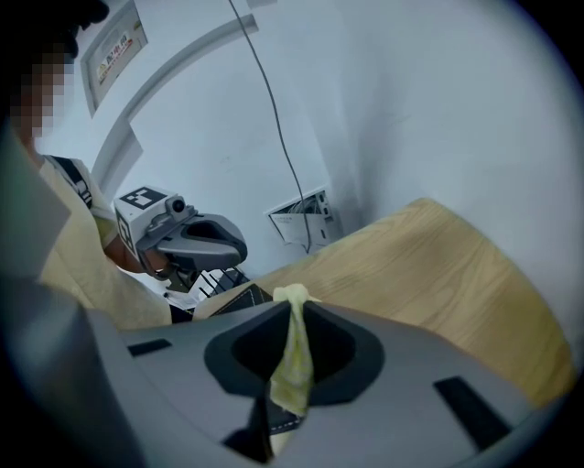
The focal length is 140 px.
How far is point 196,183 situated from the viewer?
1.735 feet

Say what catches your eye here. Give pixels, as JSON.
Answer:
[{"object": "box", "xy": [230, 300]}, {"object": "cloth", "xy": [293, 353]}]

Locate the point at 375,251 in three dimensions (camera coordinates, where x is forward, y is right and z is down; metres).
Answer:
(0.195, 0.131, 0.028)

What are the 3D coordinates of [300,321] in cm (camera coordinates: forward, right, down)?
(10.1, 0.7, 7.1)

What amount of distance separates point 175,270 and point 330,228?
0.695 meters

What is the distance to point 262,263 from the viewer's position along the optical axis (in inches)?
33.61

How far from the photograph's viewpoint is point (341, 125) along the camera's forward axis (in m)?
0.392

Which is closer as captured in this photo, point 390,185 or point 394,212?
point 394,212

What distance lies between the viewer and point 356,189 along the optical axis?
55.3 centimetres

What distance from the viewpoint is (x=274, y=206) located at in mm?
646

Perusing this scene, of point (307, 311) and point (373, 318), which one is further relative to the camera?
point (307, 311)

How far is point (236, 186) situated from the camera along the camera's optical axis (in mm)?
567

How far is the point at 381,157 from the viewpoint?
0.300m

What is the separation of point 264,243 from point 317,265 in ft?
1.863

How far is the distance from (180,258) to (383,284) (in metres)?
0.250

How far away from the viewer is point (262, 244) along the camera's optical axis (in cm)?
77.1

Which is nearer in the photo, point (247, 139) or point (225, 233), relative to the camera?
point (225, 233)

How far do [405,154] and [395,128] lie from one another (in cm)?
5.8
